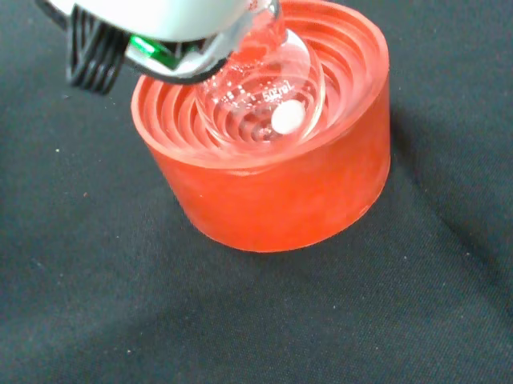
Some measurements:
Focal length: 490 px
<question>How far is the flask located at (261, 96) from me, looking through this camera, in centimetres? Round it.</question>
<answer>Approximately 17 cm</answer>
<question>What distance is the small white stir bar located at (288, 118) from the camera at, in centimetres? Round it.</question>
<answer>Approximately 17 cm</answer>
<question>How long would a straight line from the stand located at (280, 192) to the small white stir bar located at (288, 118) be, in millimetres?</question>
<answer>Approximately 27 mm</answer>
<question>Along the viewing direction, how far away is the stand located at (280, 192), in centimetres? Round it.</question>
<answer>Approximately 16 cm</answer>
